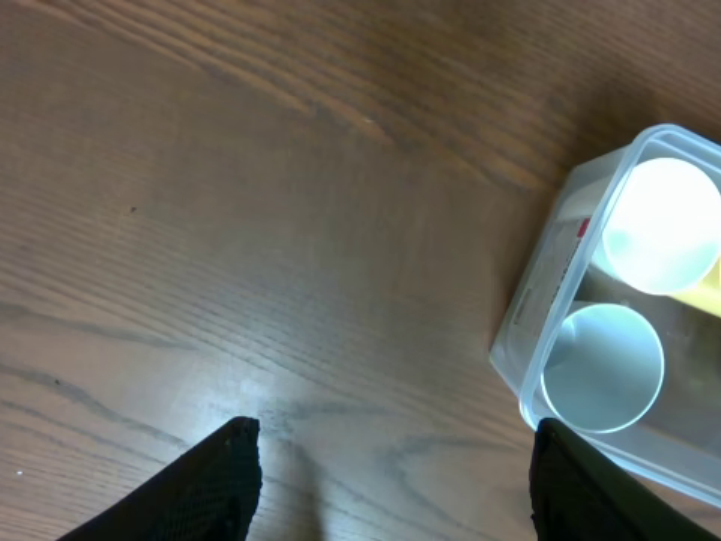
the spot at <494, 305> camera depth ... 36 cm.
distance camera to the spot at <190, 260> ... 34 cm.
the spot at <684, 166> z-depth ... 26 cm.
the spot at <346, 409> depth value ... 36 cm.
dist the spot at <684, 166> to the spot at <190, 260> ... 31 cm.
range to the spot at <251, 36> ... 33 cm.
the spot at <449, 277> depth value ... 35 cm.
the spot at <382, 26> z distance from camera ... 34 cm.
